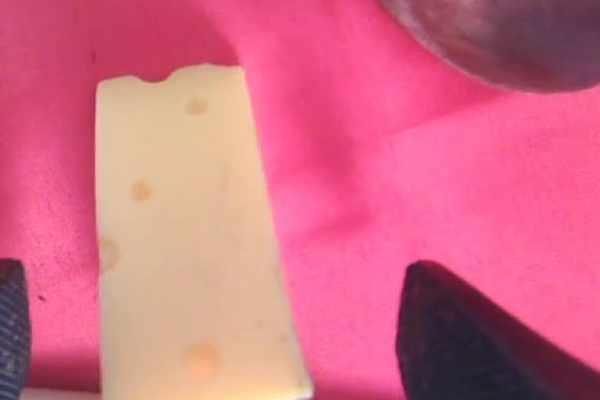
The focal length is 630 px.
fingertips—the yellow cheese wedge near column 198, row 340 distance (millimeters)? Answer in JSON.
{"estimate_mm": 20}
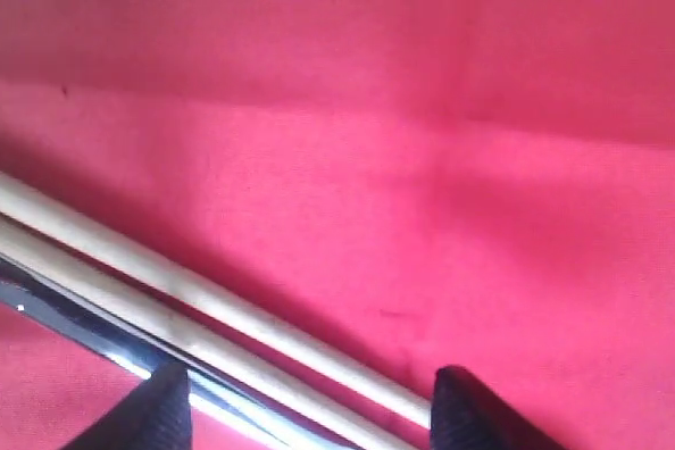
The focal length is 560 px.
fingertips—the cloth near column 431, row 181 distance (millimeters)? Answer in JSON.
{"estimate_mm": 58}
